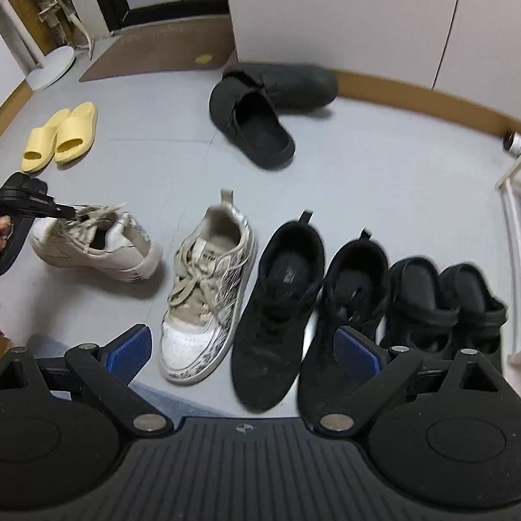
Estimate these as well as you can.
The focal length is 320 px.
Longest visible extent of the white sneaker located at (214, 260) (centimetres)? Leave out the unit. 29.9
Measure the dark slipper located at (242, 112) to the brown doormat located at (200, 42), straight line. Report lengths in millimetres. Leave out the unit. 547
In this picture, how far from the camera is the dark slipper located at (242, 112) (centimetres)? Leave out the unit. 64.7
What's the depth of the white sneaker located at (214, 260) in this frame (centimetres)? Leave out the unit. 44.8
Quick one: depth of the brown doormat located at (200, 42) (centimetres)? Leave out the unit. 93.5
